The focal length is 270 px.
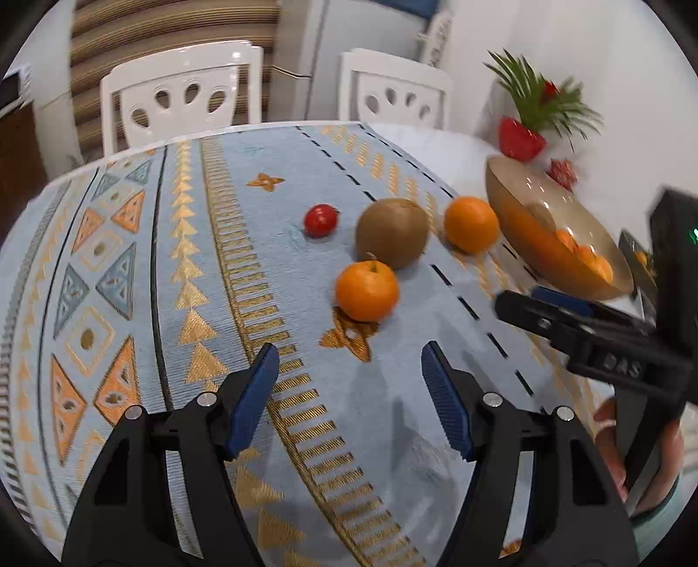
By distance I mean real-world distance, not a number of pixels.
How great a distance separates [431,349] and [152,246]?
0.230 m

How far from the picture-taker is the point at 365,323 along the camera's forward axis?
0.184 metres

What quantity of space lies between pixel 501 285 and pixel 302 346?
0.661 feet

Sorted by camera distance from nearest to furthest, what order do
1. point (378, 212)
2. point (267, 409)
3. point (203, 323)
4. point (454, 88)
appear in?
1. point (267, 409)
2. point (203, 323)
3. point (378, 212)
4. point (454, 88)

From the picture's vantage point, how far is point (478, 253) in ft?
0.872

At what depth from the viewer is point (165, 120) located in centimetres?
38.9

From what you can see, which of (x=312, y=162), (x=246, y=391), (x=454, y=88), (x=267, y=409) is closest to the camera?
(x=246, y=391)

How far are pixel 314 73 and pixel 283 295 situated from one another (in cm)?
103.9

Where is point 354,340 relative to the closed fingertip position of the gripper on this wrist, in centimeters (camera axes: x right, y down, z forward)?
(0.4, 0.5, 4.3)

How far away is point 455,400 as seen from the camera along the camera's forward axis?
76mm

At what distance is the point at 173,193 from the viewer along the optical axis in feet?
0.788

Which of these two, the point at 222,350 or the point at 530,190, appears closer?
the point at 222,350

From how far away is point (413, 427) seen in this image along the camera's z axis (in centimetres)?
14.1

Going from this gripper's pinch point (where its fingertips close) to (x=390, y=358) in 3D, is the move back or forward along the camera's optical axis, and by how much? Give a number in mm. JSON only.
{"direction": "forward", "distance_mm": 39}

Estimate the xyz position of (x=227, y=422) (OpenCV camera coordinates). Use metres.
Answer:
(-0.036, 0.042, 0.066)

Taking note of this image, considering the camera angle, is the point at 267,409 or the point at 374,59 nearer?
the point at 267,409

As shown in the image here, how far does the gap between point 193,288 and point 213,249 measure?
0.139 feet

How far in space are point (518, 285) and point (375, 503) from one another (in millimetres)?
244

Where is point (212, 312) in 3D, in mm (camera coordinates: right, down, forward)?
(-93, 22, 165)

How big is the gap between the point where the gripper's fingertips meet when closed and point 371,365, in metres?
0.041

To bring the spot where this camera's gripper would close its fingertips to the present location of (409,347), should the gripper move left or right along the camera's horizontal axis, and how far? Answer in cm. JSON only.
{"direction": "right", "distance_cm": 4.1}

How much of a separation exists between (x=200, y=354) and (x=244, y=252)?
0.092 meters

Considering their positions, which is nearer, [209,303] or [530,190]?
[209,303]

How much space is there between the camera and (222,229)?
0.218 m

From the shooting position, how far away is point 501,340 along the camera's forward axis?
0.195m

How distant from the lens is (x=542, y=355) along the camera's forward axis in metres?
0.190

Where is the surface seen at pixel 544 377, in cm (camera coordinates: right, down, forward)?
(16.8, 8.4, 17.6)
